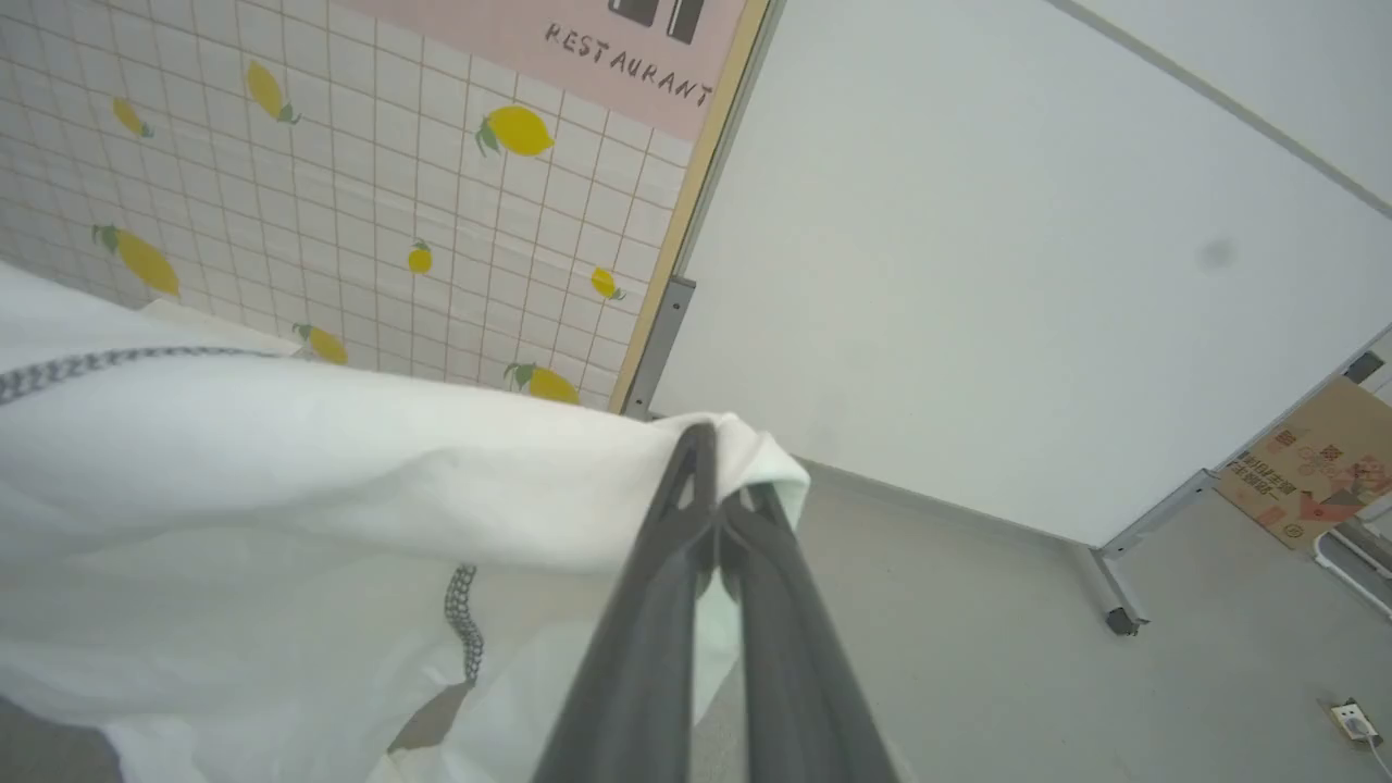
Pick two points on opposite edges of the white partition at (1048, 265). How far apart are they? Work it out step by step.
True size ≈ 86.3 cm
Edge pixels: (970, 508), (1120, 45)
Apparent size = √((1120 - 970)² + (508 - 45)²) = 487 px
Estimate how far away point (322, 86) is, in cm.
57.0
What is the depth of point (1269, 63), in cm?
64.6
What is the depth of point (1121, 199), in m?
0.761
